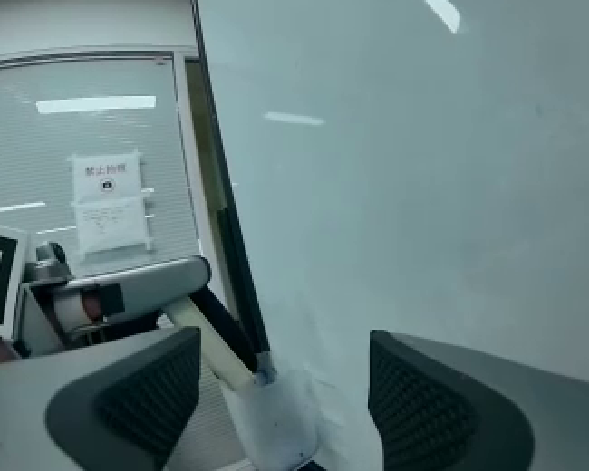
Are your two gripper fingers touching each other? No, there is a wide gap between them.
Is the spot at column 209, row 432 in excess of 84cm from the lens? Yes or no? Yes
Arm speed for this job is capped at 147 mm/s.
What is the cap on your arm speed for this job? My arm speed is capped at 147 mm/s.
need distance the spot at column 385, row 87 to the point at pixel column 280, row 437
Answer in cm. Close to 27.4cm.
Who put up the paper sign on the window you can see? Can't tell from the photo.
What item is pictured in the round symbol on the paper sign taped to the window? Camera
